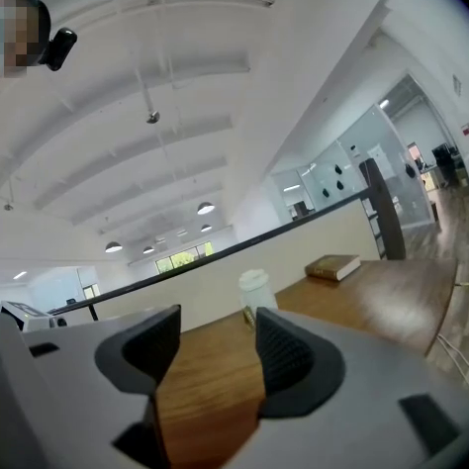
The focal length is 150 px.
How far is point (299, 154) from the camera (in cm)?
371.9
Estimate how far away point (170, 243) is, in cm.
596.1
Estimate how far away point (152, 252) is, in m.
5.859
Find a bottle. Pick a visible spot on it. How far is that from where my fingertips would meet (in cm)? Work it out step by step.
Where the fingertips would meet: at (208, 303), depth ≈ 10.7 cm
Bottle: at (255, 294), depth ≈ 36.1 cm
Ahead = object depth - fingertip depth = 36.1 - 10.7 = 25.4 cm
Right of the fingertips ≈ 10.6 cm
Down from the fingertips ≈ 10.3 cm
Distance = √(ahead² + right² + down²) = √(25.4² + 10.6² + 10.3²) = 29.4 cm
